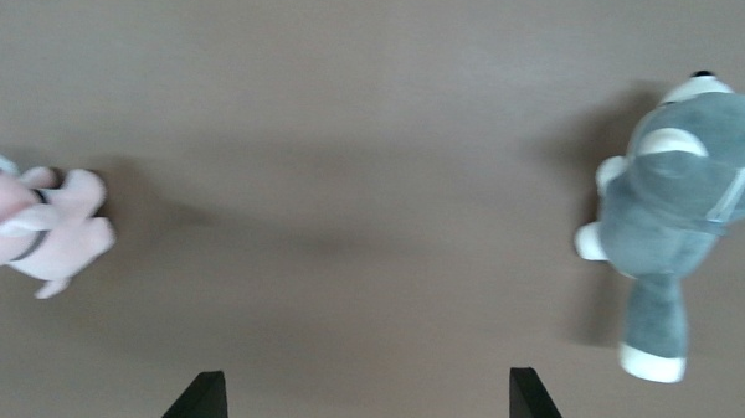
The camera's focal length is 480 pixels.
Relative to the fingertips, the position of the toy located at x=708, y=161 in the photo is higher.
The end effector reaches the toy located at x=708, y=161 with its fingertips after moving 24 cm right, 7 cm up and 19 cm forward.
